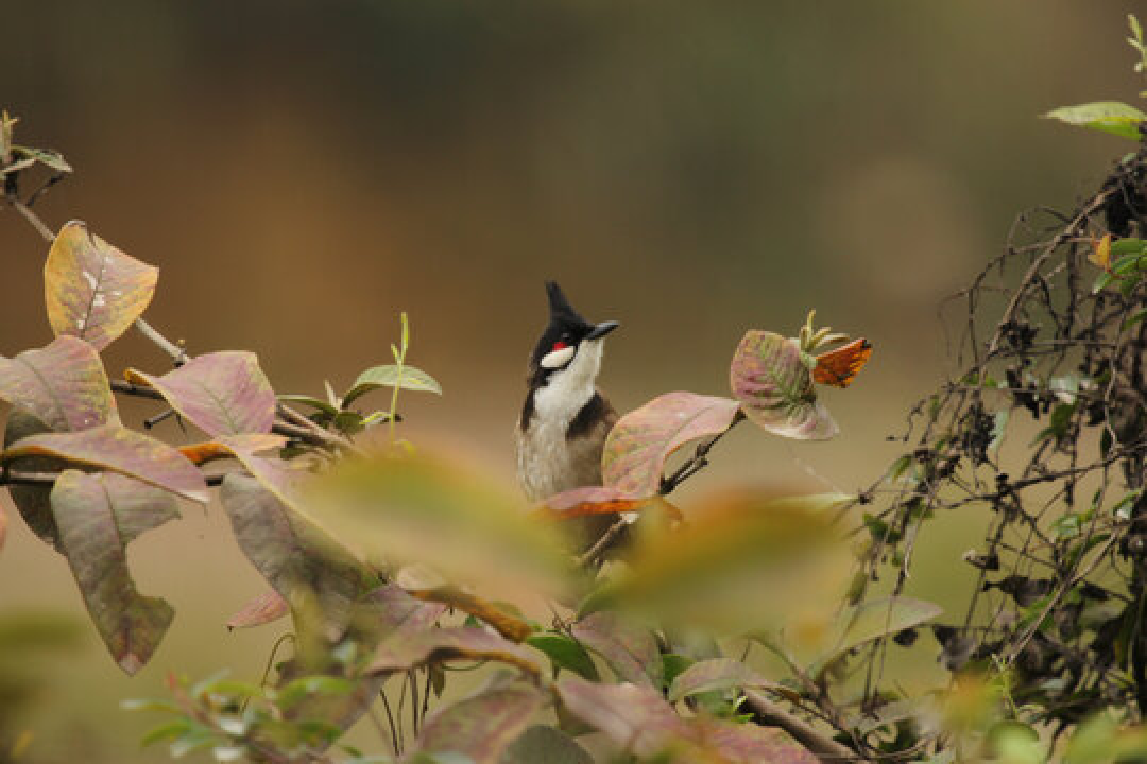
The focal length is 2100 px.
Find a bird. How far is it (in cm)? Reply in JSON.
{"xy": [563, 404], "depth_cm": 88.9}
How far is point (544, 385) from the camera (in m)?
0.902
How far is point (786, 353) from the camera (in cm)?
40.3
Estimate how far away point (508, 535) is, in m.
0.217
